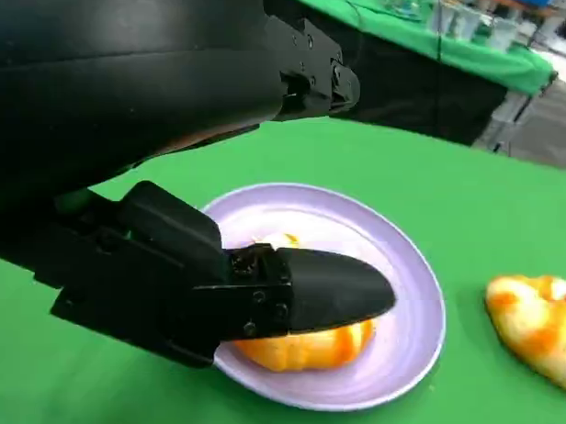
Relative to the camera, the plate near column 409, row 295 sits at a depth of 28.0 cm.
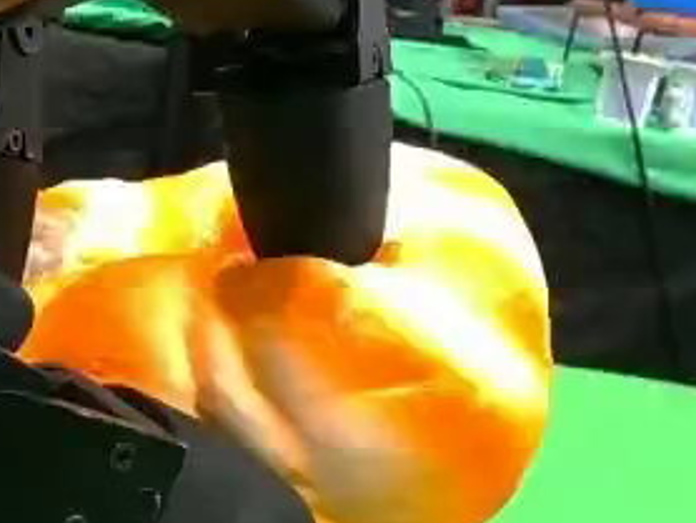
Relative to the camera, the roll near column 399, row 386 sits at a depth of 14.2 cm.
